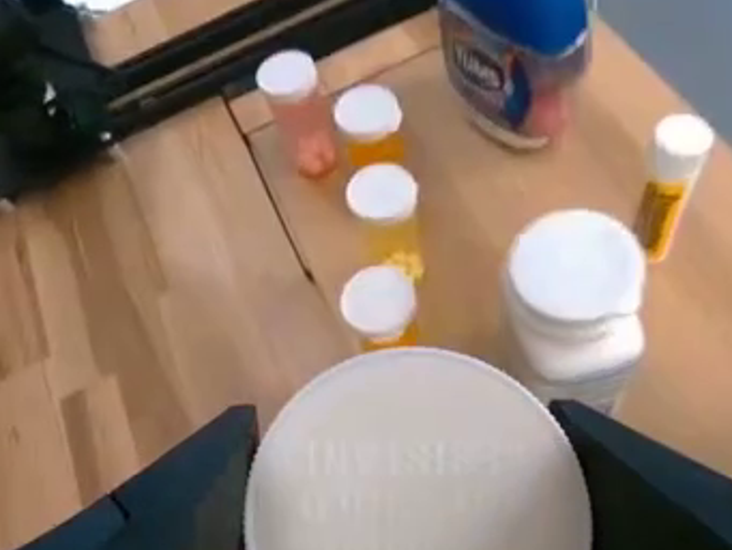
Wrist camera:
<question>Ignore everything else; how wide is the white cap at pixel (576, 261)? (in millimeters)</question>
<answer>Approximately 39 millimeters.</answer>
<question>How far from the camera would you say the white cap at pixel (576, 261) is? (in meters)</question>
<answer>Approximately 0.209 meters.</answer>
